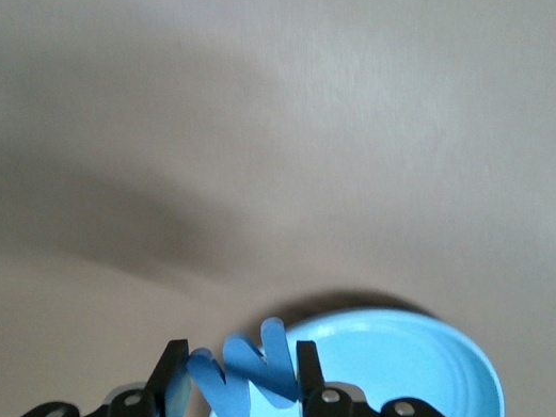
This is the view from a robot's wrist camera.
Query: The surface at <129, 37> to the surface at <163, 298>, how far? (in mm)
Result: 144
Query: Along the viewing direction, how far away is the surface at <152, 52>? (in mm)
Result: 200
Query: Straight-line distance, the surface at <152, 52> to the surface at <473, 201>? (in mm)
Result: 195
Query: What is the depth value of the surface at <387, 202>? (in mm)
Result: 238
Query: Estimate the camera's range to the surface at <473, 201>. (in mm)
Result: 244
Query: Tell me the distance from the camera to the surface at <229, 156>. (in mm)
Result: 220
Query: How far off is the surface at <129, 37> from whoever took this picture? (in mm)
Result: 197
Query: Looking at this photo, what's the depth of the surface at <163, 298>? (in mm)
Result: 243
